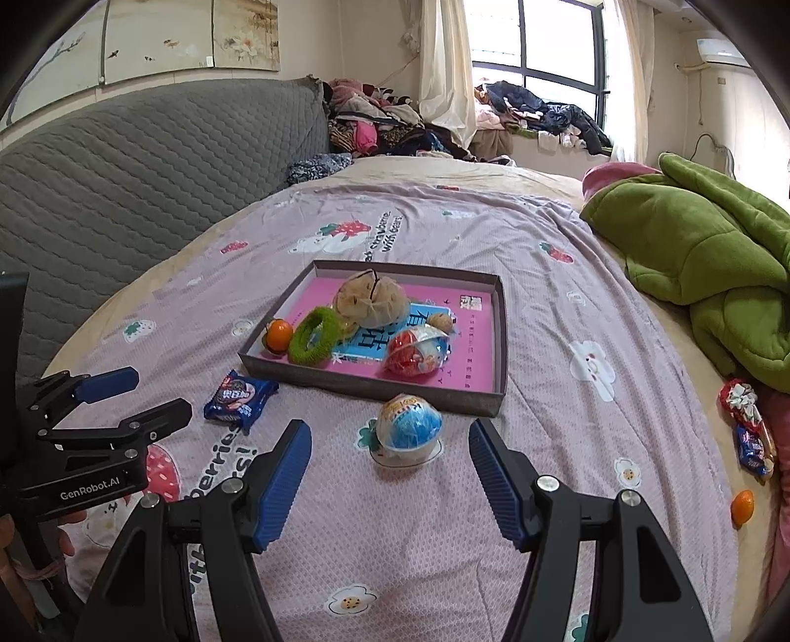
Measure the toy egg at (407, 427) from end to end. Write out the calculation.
True size ≈ 4.9 cm
Opposite edges: (396, 454), (420, 397)
Size in pixels = √((420 - 396)² + (454 - 397)²) = 62 px
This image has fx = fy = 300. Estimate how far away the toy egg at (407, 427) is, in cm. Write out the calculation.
Distance from the camera = focal length · true size / size in pixels = 300 · 4.9 / 62 = 23.7 cm
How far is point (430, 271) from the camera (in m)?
0.445
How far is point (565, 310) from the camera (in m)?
0.399
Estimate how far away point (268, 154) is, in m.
1.024
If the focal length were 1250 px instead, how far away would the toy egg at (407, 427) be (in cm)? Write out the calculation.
Distance from the camera = focal length · true size / size in pixels = 1250 · 4.9 / 62 = 98.8 cm
